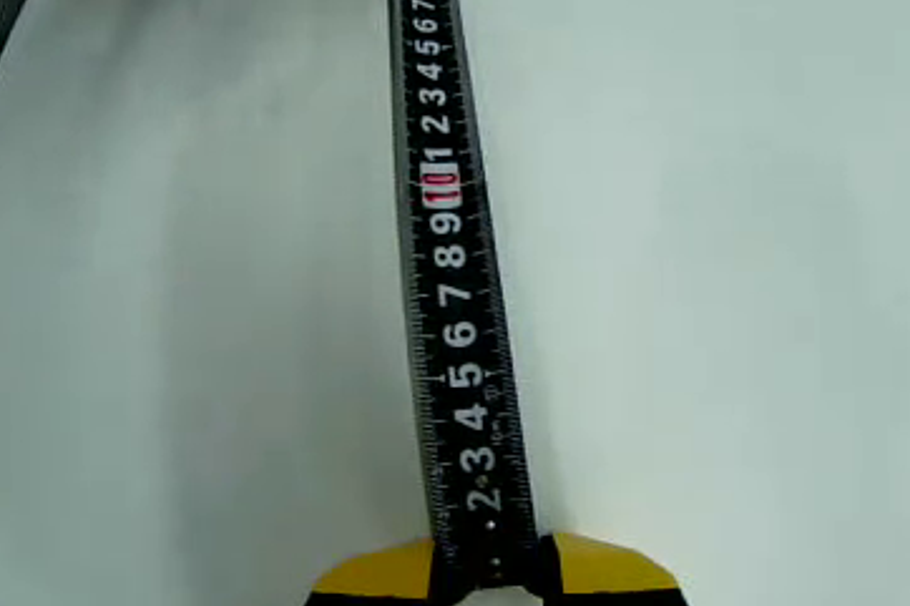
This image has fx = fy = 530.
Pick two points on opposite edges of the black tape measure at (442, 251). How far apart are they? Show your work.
True size ~ 2.1 cm
Edges: (403, 257), (493, 244)
Apparent size = sqrt((493 - 403)**2 + (257 - 244)**2) = 91 px
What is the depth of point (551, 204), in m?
0.147
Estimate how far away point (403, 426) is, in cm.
13.3
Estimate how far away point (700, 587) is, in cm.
11.9
